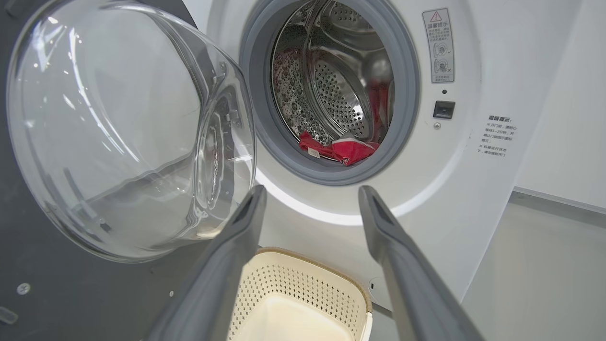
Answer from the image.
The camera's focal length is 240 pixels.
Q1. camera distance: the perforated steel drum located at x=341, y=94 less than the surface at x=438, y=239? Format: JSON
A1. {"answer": false}

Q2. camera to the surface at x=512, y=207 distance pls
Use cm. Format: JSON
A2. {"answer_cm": 76.3}

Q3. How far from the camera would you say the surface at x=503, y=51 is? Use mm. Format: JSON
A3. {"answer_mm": 229}

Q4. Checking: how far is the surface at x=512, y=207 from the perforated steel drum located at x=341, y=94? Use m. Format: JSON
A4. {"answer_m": 0.693}

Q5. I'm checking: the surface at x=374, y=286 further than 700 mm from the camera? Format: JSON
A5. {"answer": false}

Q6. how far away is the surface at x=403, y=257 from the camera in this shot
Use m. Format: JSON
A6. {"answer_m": 0.071}

